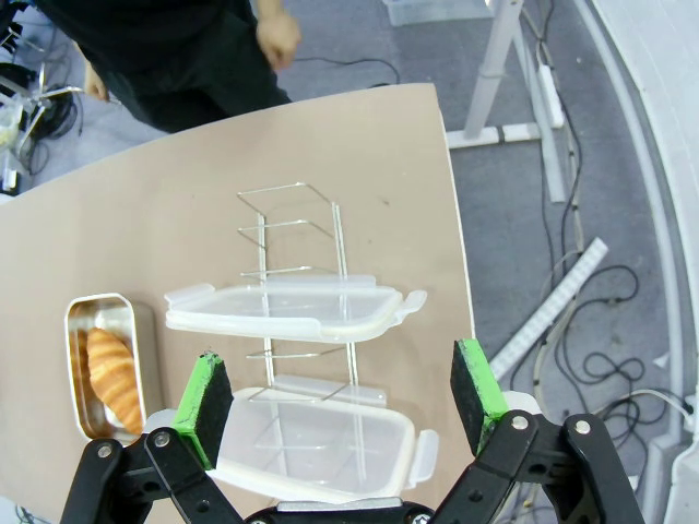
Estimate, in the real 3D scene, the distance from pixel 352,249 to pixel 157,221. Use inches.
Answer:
10.3 in
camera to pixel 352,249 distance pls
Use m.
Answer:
0.436 m
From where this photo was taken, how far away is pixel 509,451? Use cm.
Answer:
8.0 cm
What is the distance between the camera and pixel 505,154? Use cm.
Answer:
131.6 cm
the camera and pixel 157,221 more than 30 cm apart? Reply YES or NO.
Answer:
YES
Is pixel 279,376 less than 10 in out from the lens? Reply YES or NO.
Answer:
NO
